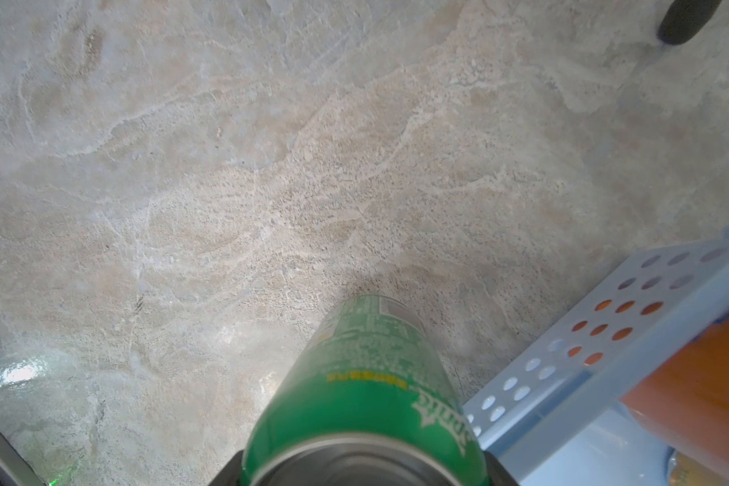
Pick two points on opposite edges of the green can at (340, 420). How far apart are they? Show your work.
Actual span: about 4.9 cm
Opposite edges: (258, 420), (466, 420)
Apparent span = 466 - 258 = 208 px
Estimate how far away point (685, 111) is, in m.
0.171
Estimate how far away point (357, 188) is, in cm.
18.9
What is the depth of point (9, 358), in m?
0.216
